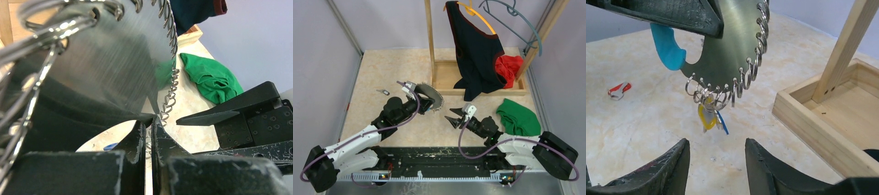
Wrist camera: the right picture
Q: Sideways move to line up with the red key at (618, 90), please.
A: left by 0.212m
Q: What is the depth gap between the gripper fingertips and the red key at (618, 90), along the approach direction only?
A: 0.232m
